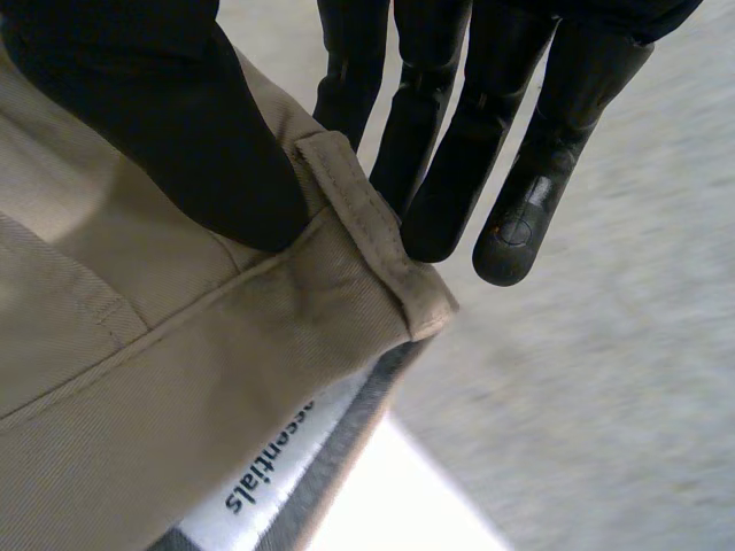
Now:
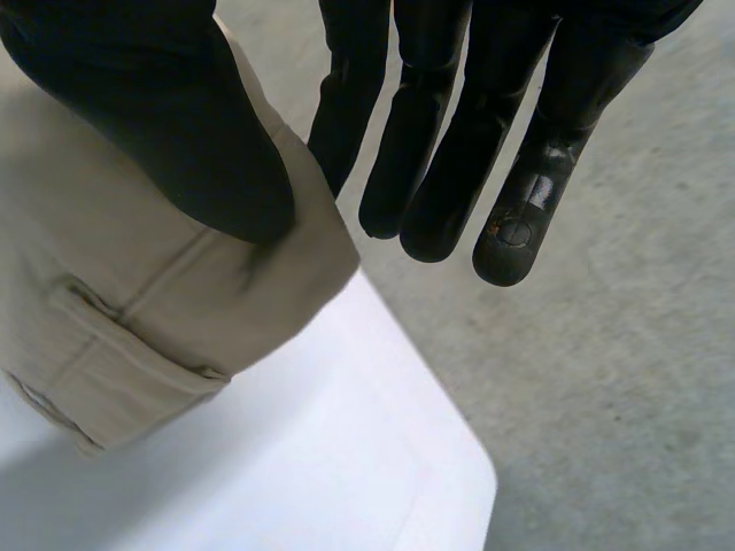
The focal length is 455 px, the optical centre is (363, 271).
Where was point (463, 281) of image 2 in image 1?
[461, 344]
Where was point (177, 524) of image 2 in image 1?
out of view
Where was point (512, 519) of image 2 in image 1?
out of view
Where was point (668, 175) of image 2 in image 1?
[700, 172]
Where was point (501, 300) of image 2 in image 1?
[513, 361]
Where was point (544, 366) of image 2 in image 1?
[587, 442]
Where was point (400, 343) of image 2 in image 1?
[390, 440]
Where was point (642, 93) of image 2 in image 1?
[647, 79]
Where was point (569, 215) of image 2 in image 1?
[584, 239]
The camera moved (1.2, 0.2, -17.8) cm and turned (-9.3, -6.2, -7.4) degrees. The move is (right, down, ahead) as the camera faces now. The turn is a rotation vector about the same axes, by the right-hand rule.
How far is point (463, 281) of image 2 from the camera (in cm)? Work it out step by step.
In image 1: (461, 344)
Lens distortion: small
With the camera's turn undone = (461, 344) rotated by (9.3, 6.2, 7.4) degrees = (506, 286)
Shift in x = 506 - 463 = 43 px
Pixels from centre = 506 - 363 = 143 px
Depth = (focal length × move right - pixels from centre × move ahead) / shift = (455 × 1.2 - 143 × (-17.8)) / 43 = (546 - (-2545.4)) / 43 = 3091.4 / 43 = 71.9 cm
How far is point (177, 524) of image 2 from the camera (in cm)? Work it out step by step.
In image 1: out of view, so can't triangulate
Depth by eye ≈ 32.6 cm
